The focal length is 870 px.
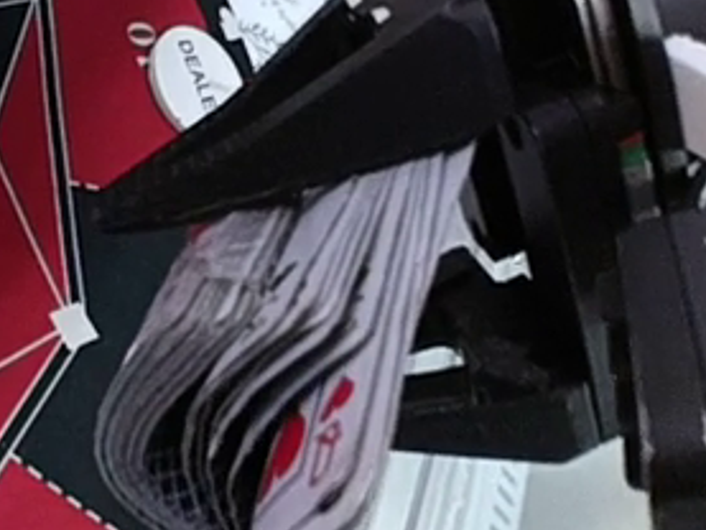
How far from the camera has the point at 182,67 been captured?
30.8cm

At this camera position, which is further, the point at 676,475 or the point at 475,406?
the point at 475,406

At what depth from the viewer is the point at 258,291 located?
0.125 m

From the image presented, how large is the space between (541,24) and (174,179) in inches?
2.79

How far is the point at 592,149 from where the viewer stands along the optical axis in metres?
0.138

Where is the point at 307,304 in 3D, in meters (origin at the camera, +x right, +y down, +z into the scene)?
(-0.006, 0.005, 0.120)

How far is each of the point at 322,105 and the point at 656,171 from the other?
0.059 metres

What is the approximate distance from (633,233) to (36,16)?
0.218 m

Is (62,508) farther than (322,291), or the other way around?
(62,508)

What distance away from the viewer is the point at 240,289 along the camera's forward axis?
0.417ft

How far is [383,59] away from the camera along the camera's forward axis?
0.437ft

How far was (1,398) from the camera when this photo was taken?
0.718ft

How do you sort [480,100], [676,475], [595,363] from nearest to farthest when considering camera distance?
[676,475], [480,100], [595,363]

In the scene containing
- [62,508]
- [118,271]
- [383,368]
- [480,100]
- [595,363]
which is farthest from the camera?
[118,271]

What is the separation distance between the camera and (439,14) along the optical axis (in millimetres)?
129

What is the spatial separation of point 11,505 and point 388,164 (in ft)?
0.476

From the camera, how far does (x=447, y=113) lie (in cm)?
13.4

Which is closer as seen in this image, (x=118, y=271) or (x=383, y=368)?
(x=383, y=368)

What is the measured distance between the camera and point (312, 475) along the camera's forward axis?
0.316 ft

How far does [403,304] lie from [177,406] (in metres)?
0.034

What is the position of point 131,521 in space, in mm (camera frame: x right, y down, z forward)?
(-63, 76, 243)

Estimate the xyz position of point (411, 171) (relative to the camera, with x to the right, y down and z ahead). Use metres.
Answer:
(0.009, -0.015, 0.139)

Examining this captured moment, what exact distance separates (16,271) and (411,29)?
0.151m
